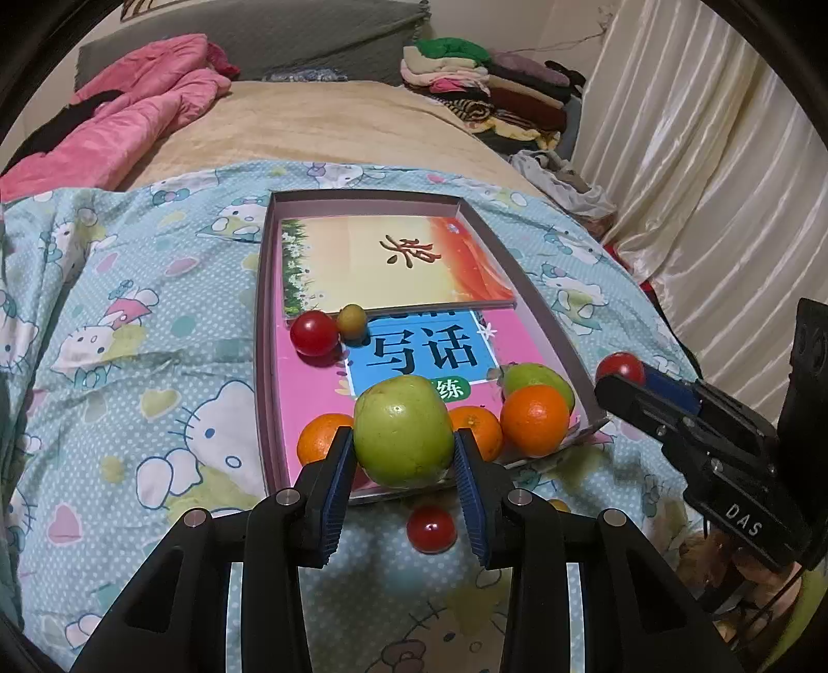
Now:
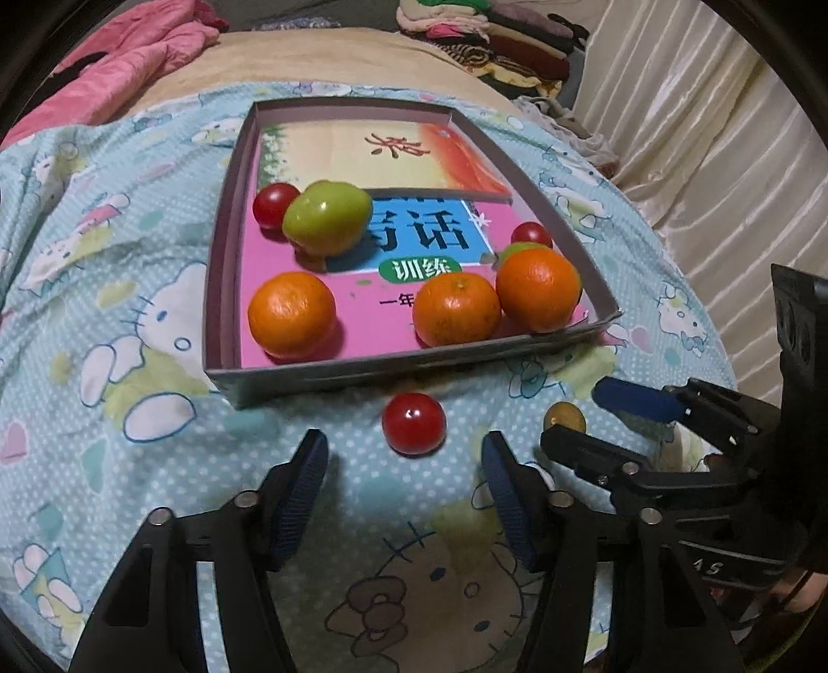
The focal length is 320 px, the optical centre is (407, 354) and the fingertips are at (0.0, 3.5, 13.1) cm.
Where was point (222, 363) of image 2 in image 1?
[276, 484]
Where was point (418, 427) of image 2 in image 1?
[435, 535]
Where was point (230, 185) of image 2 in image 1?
[261, 302]
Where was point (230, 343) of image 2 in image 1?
[278, 465]
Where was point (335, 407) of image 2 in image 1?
[368, 517]
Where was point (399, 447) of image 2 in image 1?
[420, 547]
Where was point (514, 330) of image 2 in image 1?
[514, 450]
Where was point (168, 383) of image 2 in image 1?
[226, 498]
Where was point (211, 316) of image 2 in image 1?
[264, 443]
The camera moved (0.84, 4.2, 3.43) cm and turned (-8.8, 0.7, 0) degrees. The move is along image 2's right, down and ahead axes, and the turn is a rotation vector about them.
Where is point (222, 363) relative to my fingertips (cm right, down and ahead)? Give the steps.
Match in image 1: (276, 484)
Lens distortion: too large to triangulate
Depth: about 11.5 cm
Right of the camera: about -7.6 cm
Down from the camera: about 0.3 cm
Offset = (right, down, depth) - fingertips = (-7.6, 0.3, 11.5) - (0.0, 3.5, 13.1) = (-7.6, -3.2, -1.6) cm
Would the fingertips close on that exact spot? no
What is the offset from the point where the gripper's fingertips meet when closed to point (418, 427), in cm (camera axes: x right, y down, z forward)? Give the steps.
Match in image 1: (435, 535)
Lens distortion: too large to triangulate
Depth: about 12.8 cm
Right of the camera = (x - centre x) * depth / focal length = (418 - 407) * 12.8 / 320 = 0.4 cm
Down from the camera = (y - centre y) * depth / focal length = (427 - 354) * 12.8 / 320 = 2.9 cm
Offset = (right, down, depth) - fingertips = (0.4, 2.9, 12.8) - (0.0, 3.5, 13.1) = (0.4, -0.6, -0.3) cm
Would the fingertips close on that exact spot? yes
